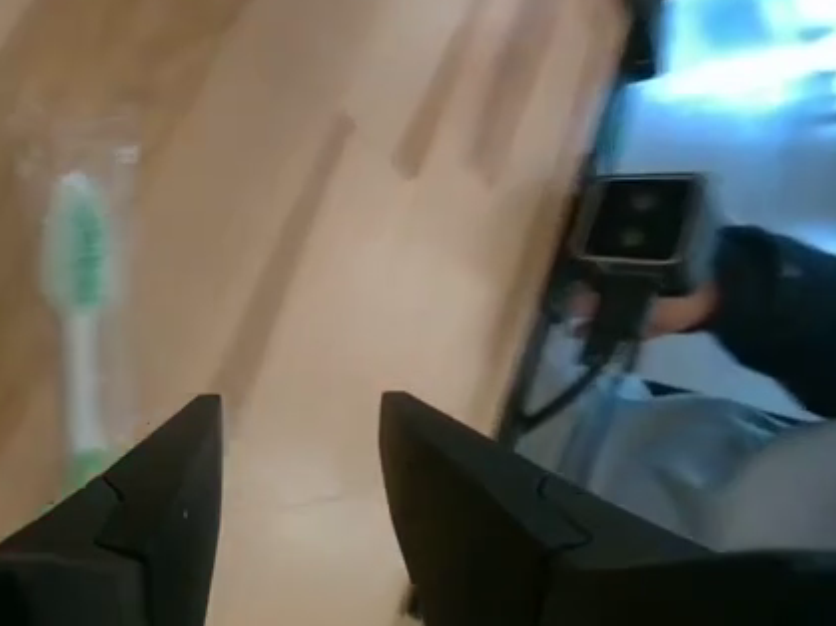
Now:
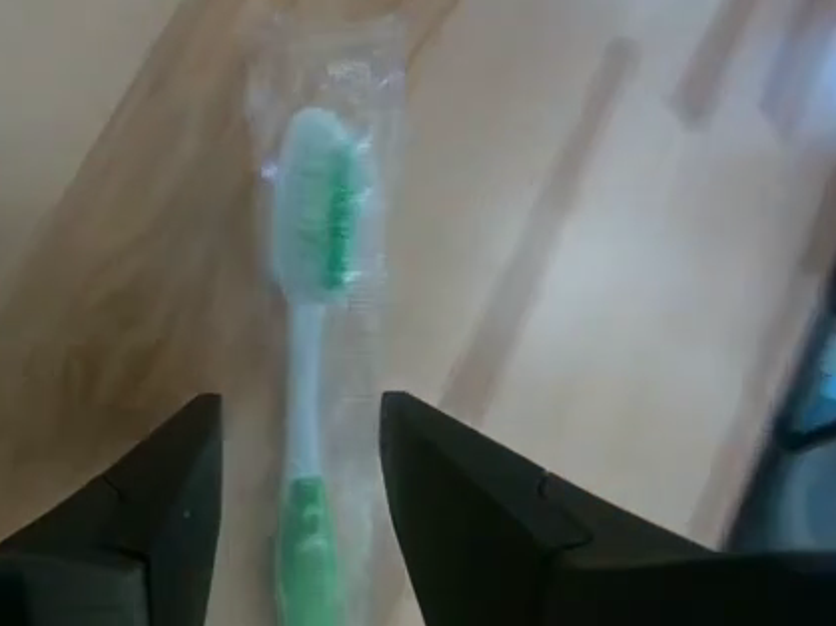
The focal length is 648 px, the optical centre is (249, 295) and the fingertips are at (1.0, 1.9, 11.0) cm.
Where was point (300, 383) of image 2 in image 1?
[76, 374]
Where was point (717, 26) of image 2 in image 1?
[423, 104]
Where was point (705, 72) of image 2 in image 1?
[419, 137]
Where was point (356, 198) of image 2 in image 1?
[102, 241]
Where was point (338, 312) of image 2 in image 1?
[102, 324]
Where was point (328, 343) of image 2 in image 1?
[97, 347]
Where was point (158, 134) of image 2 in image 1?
out of view
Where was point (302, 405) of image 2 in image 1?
[78, 392]
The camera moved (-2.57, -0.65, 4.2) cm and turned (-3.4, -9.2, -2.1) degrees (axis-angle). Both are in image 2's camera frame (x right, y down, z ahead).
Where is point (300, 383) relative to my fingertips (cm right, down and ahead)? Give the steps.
Match in image 1: (76, 374)
Lens distortion: small
Without the rotation = (76, 374) rotated by (3.4, 9.2, 2.1) degrees = (182, 329)
Shift in x = 182 - 300 = -118 px
Pixels from centre = 182 - 249 = -67 px
Depth = (focal length · move right - pixels from centre · move ahead) / shift = (648 · (-2.57) - (-67) · 4.2) / (-118) = (-1665.36 - (-281.4)) / (-118) = -1383.96 / (-118) = 11.7 cm
Right of the camera = (x - centre x) · depth / focal length = (300 - 249) · 11.7 / 648 = 0.9 cm
Down from the camera = (y - centre y) · depth / focal length = (383 - 295) · 11.7 / 648 = 1.6 cm
From the fingertips = (right, down, depth) - fingertips = (0.9, 1.6, 11.7) - (1.0, 1.9, 11.0) = (-0.1, -0.3, 0.7) cm
Is that point where the fingertips would close? maybe
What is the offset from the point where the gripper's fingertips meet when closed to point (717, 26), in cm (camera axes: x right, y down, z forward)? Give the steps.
Match in image 1: (423, 104)
Lens distortion: small
Without the rotation = (423, 104) rotated by (3.4, 9.2, 2.1) degrees = (554, 57)
Shift in x = 554 - 717 = -163 px
Pixels from centre = 554 - 249 = 305 px
Depth = (focal length · move right - pixels from centre · move ahead) / shift = (648 · (-2.57) - 305 · 4.2) / (-163) = (-1665.36 - 1281) / (-163) = -2946.36 / (-163) = 18.1 cm
Right of the camera ≈ 13.3 cm
Down from the camera ≈ -7.6 cm
From the fingertips = (right, down, depth) - fingertips = (13.3, -7.6, 18.1) - (1.0, 1.9, 11.0) = (12.3, -9.5, 7.1) cm
Is that point where the fingertips would close? no
